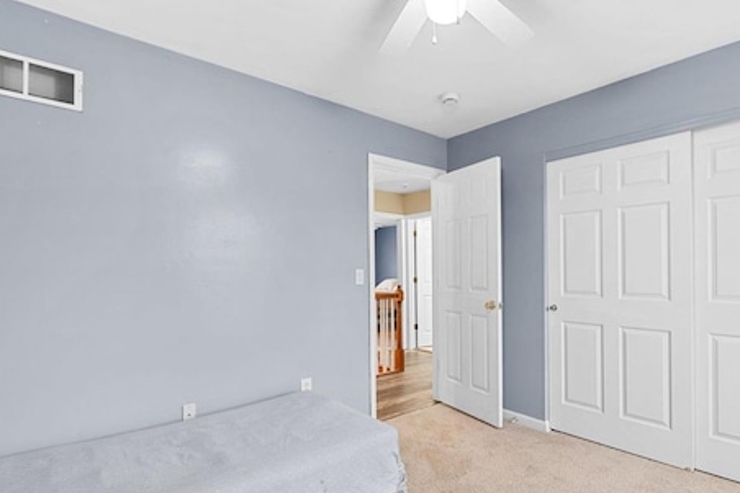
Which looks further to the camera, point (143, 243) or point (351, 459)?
point (143, 243)

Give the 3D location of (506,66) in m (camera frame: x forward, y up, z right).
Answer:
(2.52, 1.08, 0.83)

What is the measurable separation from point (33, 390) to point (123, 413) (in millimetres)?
396

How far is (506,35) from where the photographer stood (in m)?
1.70

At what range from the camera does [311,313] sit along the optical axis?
302cm

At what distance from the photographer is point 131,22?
2.29 meters

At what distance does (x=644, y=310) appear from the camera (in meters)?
2.52

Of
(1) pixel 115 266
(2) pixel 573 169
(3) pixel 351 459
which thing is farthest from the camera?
(2) pixel 573 169

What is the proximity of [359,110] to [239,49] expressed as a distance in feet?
3.39

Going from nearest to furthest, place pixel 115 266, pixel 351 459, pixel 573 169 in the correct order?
1. pixel 351 459
2. pixel 115 266
3. pixel 573 169

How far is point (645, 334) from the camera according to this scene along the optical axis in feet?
8.22

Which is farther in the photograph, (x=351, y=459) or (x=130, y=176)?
(x=130, y=176)

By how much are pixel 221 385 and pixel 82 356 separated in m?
0.71

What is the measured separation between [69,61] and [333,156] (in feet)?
4.95

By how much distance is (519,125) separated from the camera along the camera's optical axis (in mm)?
3293

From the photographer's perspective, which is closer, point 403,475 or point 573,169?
point 403,475

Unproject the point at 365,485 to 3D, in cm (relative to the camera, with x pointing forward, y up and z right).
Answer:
(199, -112, -1)

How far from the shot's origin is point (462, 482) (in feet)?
7.68

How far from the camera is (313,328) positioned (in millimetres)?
3015

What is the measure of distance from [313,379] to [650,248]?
7.81 feet

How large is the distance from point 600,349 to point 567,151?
1413mm

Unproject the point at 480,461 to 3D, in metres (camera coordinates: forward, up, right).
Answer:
(2.59, -1.35, 0.71)

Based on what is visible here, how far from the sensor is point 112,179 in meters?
2.37
